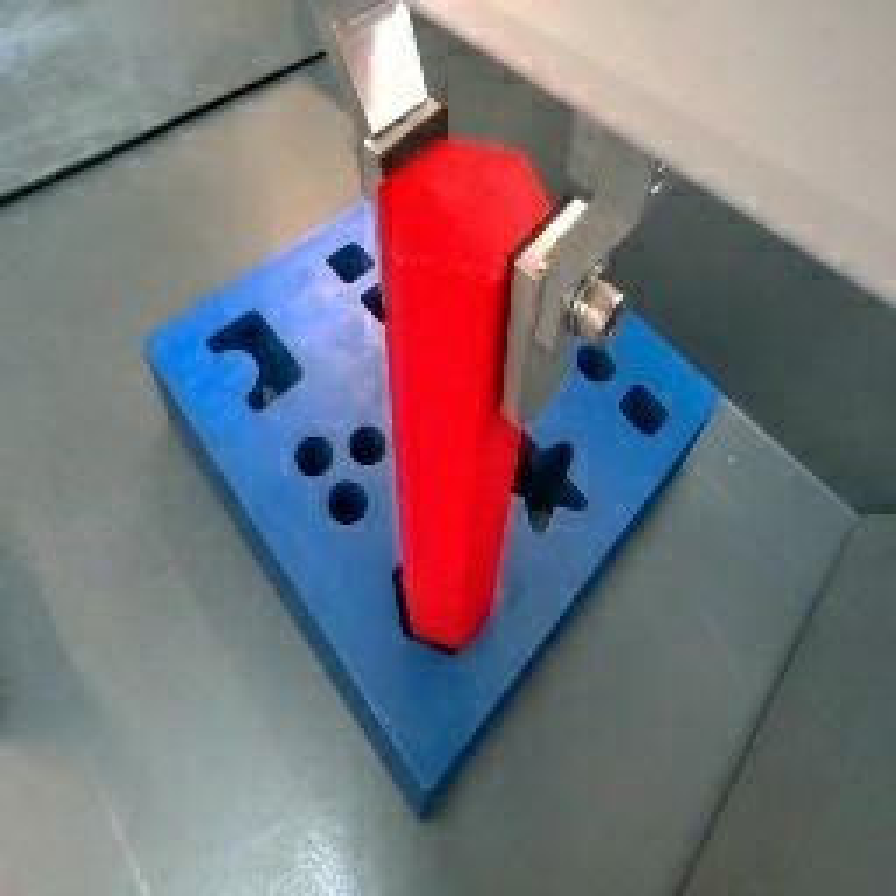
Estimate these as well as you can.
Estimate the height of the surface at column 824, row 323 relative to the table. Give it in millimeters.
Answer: Approx. 63 mm
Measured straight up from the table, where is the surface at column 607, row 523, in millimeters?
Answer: Approx. 48 mm
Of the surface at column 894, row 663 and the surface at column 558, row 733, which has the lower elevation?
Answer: The surface at column 558, row 733
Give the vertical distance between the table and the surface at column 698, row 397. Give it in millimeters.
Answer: Approx. 48 mm
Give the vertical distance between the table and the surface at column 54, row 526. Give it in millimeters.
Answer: Approx. 0 mm
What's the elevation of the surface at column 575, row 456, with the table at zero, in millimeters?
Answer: Approx. 49 mm
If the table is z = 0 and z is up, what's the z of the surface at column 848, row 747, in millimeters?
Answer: Approx. 33 mm
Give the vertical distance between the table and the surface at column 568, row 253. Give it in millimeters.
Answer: Approx. 199 mm
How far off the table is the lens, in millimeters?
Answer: Approx. 269 mm
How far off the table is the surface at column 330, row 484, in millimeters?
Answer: Approx. 49 mm
